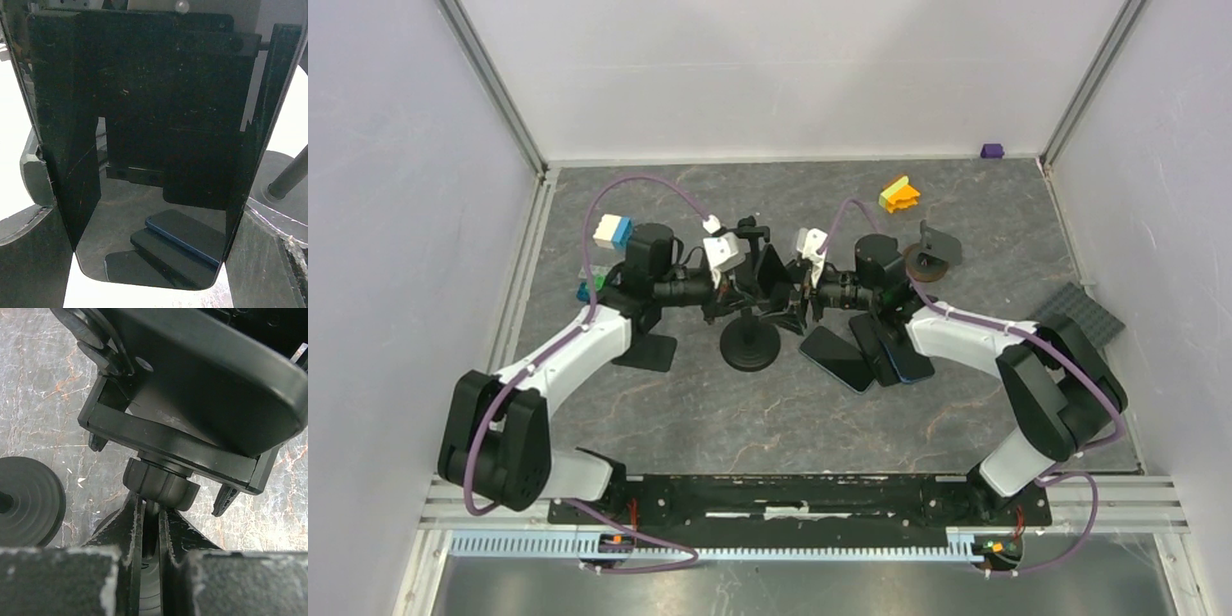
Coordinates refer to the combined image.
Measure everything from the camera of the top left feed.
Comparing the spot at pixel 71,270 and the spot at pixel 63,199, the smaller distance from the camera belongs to the spot at pixel 63,199.
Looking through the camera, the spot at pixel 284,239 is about 7.4 cm away.
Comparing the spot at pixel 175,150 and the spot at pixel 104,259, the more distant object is the spot at pixel 104,259.
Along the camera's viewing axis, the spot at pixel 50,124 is 8.8 cm out.
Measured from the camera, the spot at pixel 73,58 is 7.5 cm away.
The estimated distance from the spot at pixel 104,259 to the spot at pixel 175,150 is 6.7 cm.
